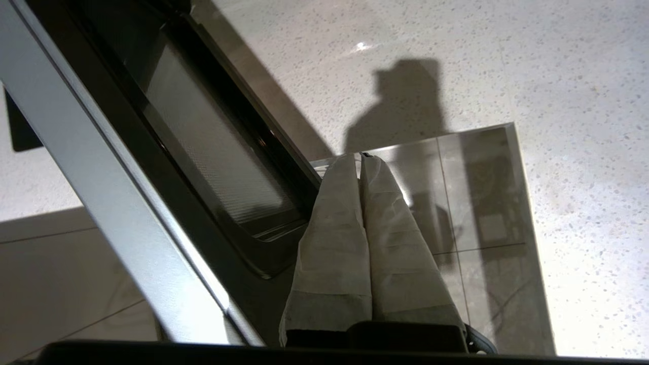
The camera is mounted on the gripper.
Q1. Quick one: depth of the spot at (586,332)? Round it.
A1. roughly 0.35 metres

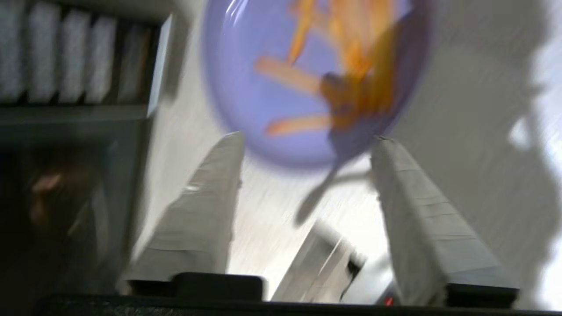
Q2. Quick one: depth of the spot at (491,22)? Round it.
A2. roughly 0.17 metres

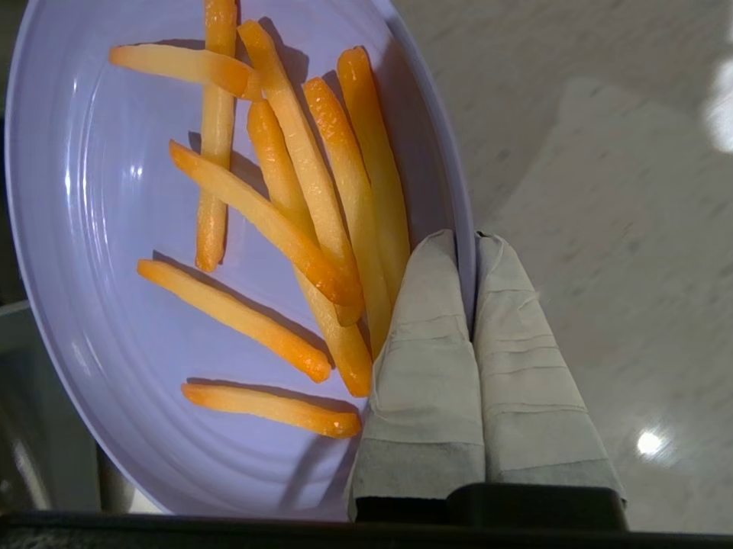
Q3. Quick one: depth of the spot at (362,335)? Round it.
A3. roughly 0.16 metres

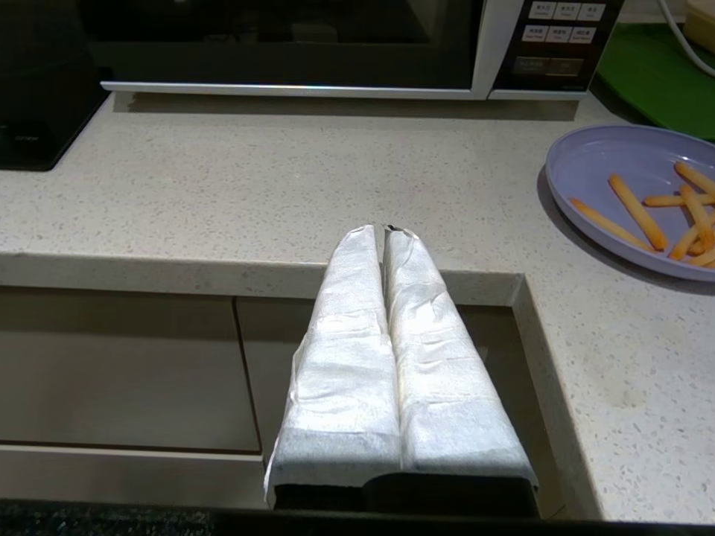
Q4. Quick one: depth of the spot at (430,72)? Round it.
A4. roughly 0.46 metres

